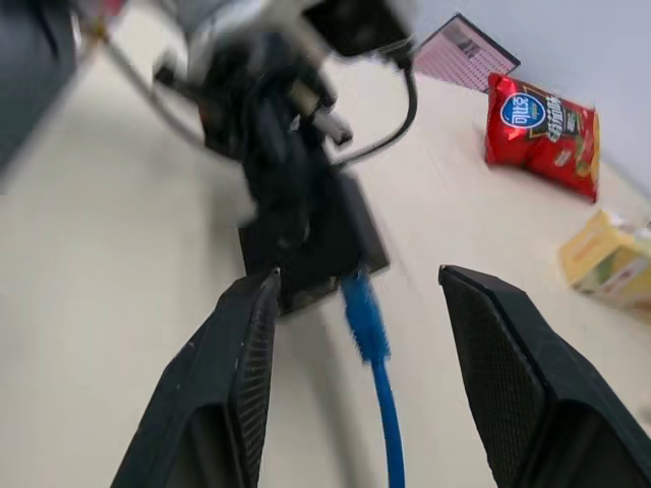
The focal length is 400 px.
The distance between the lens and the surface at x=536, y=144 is 48.8 cm.
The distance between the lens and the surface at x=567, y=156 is 49.2 cm.
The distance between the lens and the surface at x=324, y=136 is 21.8 cm.
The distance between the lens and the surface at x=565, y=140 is 48.7 cm.
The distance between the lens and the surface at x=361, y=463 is 18.7 cm.
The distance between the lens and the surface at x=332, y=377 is 21.3 cm.
